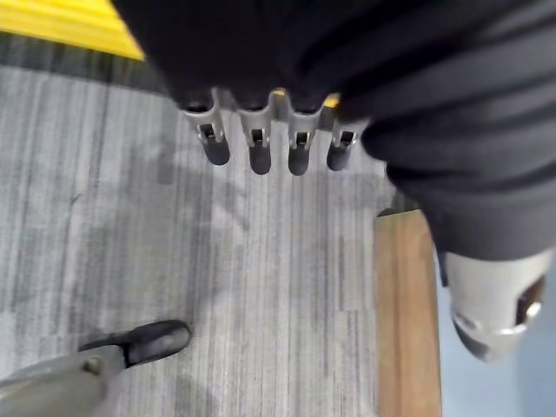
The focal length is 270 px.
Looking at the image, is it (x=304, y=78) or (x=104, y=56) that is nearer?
(x=304, y=78)

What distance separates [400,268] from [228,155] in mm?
600

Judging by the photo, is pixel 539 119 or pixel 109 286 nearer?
pixel 539 119

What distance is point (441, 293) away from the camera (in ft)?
1.760

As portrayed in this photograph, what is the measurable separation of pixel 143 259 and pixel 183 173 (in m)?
0.200

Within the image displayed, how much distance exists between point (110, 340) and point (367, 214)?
65.2cm

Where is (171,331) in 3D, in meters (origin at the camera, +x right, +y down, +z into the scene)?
(-0.227, 0.214, 0.547)

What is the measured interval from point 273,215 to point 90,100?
0.444 m

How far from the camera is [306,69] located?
0.066m

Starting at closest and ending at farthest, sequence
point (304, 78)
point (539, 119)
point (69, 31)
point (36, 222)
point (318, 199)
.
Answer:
point (539, 119)
point (304, 78)
point (69, 31)
point (36, 222)
point (318, 199)

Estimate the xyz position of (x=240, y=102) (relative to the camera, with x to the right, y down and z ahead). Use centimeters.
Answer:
(-1.7, -4.6, 10.3)

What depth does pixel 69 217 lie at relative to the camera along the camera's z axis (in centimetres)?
53.0

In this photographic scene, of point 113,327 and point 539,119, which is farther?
point 113,327

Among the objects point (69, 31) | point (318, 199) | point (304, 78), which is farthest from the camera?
point (318, 199)

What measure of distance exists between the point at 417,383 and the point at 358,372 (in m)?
0.158

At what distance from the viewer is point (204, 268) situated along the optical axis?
0.598 metres

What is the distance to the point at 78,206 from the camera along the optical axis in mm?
536

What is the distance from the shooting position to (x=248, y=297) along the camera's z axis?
62.5 centimetres

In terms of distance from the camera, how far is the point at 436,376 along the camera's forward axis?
1.770 ft

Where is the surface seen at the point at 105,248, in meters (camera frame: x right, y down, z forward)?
(-0.358, 0.046, 0.545)

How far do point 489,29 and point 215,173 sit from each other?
0.611 meters

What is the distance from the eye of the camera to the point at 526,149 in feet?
0.164

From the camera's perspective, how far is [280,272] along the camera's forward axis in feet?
2.137
